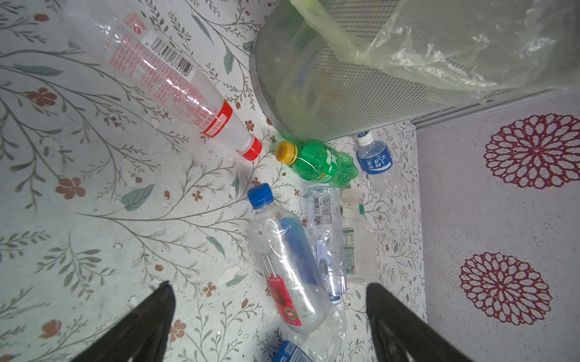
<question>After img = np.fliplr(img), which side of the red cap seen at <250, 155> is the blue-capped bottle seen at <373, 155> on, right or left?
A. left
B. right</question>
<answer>A. left</answer>
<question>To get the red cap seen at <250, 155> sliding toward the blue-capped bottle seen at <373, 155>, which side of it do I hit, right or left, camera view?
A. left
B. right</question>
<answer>A. left</answer>
